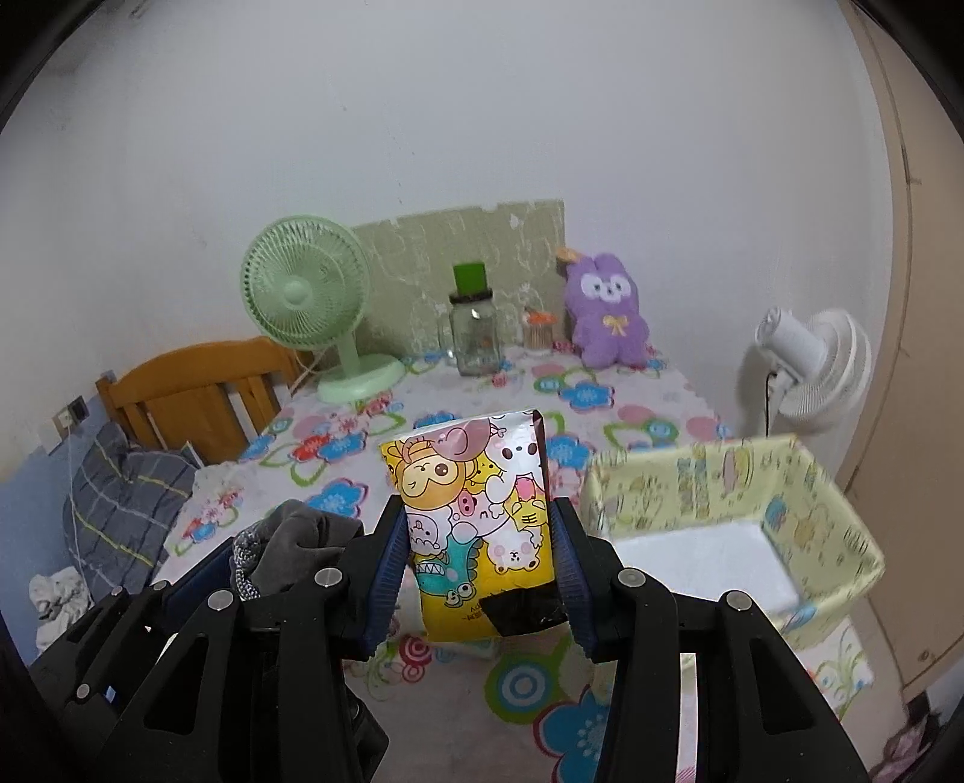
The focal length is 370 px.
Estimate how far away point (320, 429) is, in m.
0.545
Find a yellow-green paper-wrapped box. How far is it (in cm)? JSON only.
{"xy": [768, 479], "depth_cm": 24.6}
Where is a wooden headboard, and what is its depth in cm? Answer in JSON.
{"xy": [179, 393], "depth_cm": 78.8}
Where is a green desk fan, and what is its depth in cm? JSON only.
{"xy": [306, 283], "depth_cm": 46.5}
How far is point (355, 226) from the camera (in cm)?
63.1
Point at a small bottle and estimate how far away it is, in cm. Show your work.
Pixel: (473, 314)
Edges: (466, 263), (480, 375)
Span in the image = √((480 − 466)² + (375 − 263)²) = 113 px
True span ≈ 18.6 cm
Depth = focal length × true span ÷ span in the image = 370 × 18.6 ÷ 113 = 60.9 cm
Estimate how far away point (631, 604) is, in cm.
6.8
